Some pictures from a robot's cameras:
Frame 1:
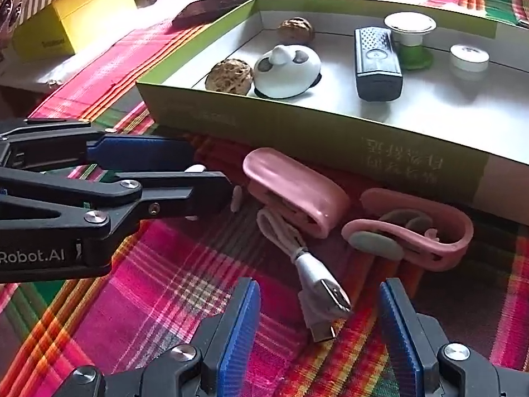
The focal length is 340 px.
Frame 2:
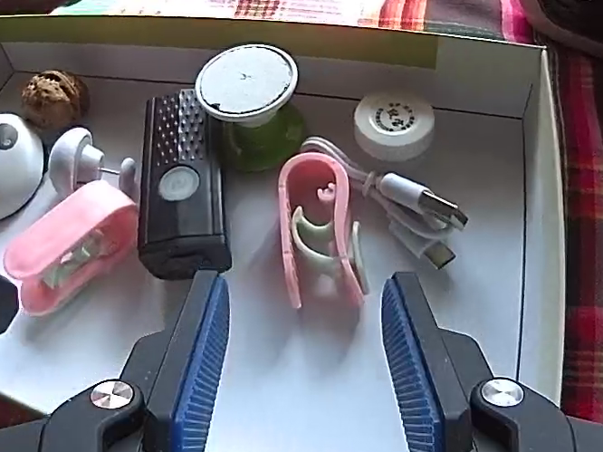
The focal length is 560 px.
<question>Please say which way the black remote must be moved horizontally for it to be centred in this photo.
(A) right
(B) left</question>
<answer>A</answer>
